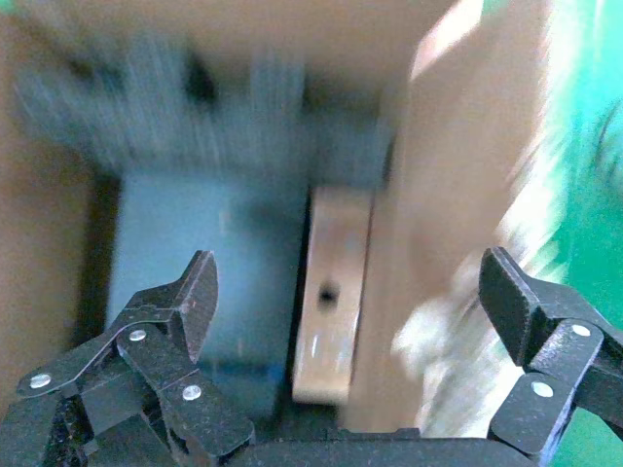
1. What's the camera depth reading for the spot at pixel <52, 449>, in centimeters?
Looks like 7.5 centimetres.
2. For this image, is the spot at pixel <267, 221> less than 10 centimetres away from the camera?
no
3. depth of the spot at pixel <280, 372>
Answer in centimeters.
The depth is 35.4 centimetres.
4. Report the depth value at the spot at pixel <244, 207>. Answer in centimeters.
About 34.2 centimetres.
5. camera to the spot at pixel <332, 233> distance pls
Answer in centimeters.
It's roughly 32.8 centimetres from the lens.
